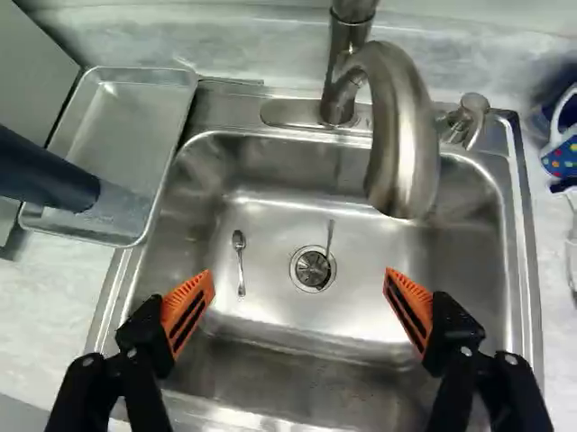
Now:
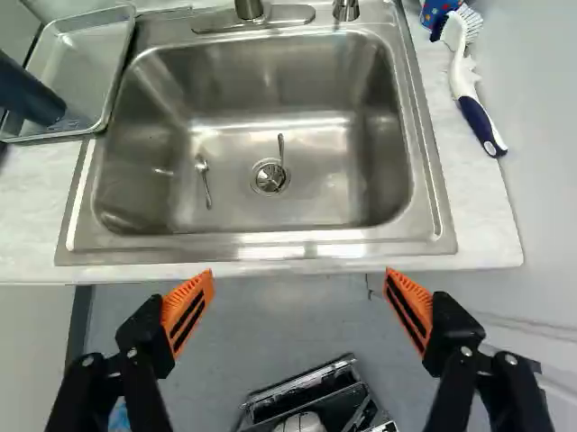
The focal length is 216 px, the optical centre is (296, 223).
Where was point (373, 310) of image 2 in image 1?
hidden
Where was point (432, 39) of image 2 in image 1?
[553, 189]
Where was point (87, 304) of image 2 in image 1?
hidden
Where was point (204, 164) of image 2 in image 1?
[241, 241]
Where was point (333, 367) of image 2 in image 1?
out of view
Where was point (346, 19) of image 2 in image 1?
[449, 140]
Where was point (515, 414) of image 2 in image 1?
on the gripper
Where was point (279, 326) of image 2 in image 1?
hidden
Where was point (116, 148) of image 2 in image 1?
[154, 252]
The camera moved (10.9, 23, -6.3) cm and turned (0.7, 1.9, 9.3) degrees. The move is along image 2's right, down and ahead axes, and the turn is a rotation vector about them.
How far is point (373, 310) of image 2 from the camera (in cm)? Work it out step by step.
Match in image 1: hidden, so can't triangulate
Depth: about 108.0 cm
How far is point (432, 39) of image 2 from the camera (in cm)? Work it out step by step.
Match in image 1: (553, 189)
Lens distortion: too large to triangulate
Depth: about 38.3 cm
